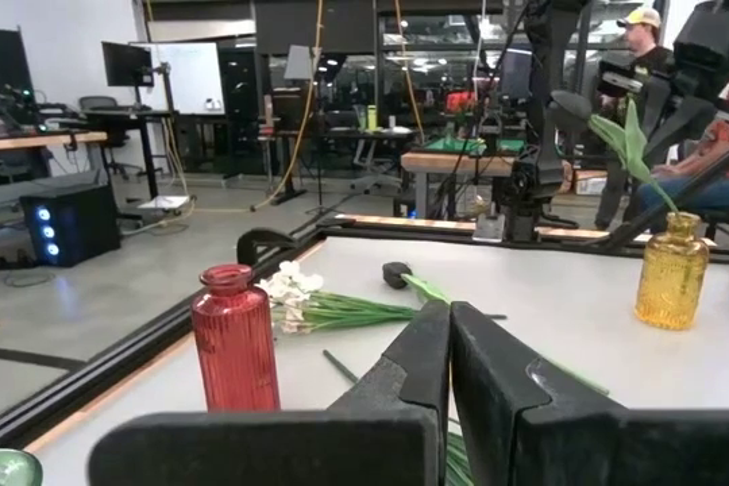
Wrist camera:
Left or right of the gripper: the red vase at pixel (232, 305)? left
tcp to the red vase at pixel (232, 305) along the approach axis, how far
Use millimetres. 161 millimetres
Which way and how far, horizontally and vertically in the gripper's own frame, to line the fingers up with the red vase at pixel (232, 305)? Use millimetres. 126 millimetres to the left and 79 millimetres down
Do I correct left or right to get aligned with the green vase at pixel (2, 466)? left
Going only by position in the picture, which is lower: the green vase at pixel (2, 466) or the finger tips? the green vase at pixel (2, 466)
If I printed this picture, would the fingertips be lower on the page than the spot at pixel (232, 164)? yes
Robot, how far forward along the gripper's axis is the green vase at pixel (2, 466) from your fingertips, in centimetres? 1.0 centimetres
